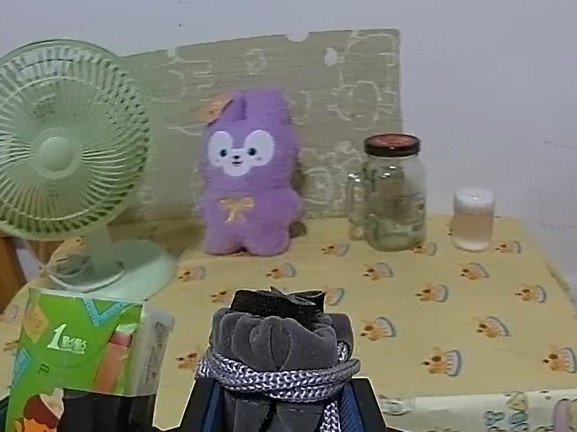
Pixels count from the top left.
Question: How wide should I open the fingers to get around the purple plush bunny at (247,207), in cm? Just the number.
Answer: 11.9

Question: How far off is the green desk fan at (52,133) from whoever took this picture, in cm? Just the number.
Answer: 40.7

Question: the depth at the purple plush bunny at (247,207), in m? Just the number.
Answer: 0.609

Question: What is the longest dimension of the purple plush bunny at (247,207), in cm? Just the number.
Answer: 22.3

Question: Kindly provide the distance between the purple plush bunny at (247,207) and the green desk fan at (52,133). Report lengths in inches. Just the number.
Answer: 10.7

